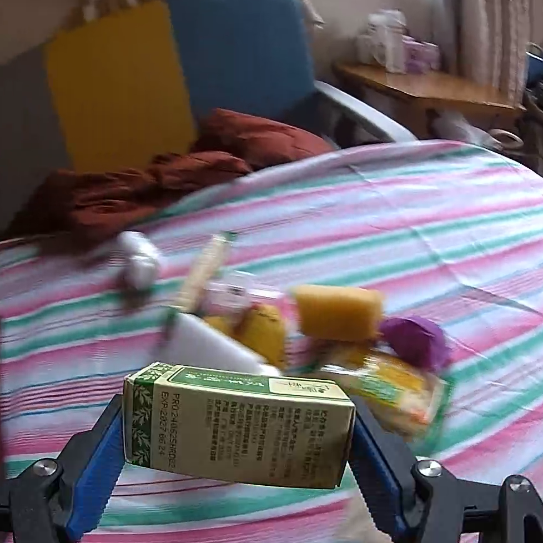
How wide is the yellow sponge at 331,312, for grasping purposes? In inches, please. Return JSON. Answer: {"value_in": 1.6}
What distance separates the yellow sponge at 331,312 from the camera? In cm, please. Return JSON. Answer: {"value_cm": 24.2}
